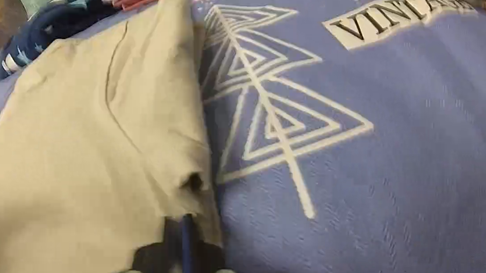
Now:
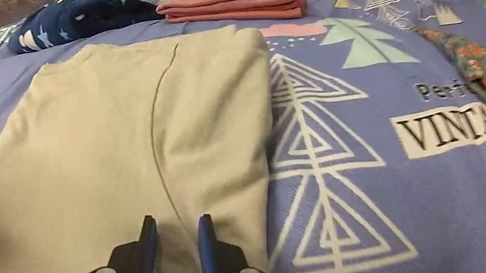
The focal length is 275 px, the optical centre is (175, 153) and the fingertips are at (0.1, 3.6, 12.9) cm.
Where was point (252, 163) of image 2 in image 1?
[192, 99]
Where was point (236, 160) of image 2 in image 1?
[179, 101]
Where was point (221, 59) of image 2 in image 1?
[159, 21]
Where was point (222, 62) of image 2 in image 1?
[159, 23]
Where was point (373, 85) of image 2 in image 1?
[302, 2]
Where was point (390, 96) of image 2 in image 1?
[320, 6]
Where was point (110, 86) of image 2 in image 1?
[74, 77]
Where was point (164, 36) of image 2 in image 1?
[118, 22]
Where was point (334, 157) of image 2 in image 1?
[269, 65]
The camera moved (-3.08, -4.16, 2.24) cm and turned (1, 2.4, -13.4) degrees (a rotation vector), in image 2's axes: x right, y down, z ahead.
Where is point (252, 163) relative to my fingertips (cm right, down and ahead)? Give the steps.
Match in image 1: (192, 99)
Lens distortion: small
With the camera's turn undone = (192, 99) rotated by (-1, -2.4, 13.4) degrees = (192, 108)
Parallax in x = 192 - 252 = -60 px
Pixels from centre = 192 - 175 = 17 px
Depth = (focal length × move right - pixels from centre × move ahead) / parallax = (275 × (-3.08) - 17 × 2.24) / (-60) = (-847 - 38.08) / (-60) = -885.08 / (-60) = 14.8 cm
Right of the camera ≈ 4.3 cm
Down from the camera ≈ 0.5 cm
From the fingertips = (right, down, depth) - fingertips = (4.3, 0.5, 14.8) - (0.1, 3.6, 12.9) = (4.2, -3.1, 1.9) cm
Between the fingers? no
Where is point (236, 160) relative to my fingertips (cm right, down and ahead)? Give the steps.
Match in image 1: (179, 101)
Lens distortion: small
With the camera's turn undone = (179, 101) rotated by (-1, -2.4, 13.4) degrees = (179, 107)
Parallax in x = 179 - 236 = -57 px
Pixels from centre = 179 - 175 = 4 px
Depth = (focal length × move right - pixels from centre × move ahead) / parallax = (275 × (-3.08) - 4 × 2.24) / (-57) = (-847 - 8.96) / (-57) = -855.96 / (-57) = 15.0 cm
Right of the camera = (x - centre x) × depth / focal length = (236 - 175) × 15.0 / 275 = 3.3 cm
Down from the camera = (y - centre y) × depth / focal length = (160 - 153) × 15.0 / 275 = 0.4 cm
From the fingertips = (right, down, depth) - fingertips = (3.3, 0.4, 15.0) - (0.1, 3.6, 12.9) = (3.2, -3.2, 2.1) cm
Between the fingers? no
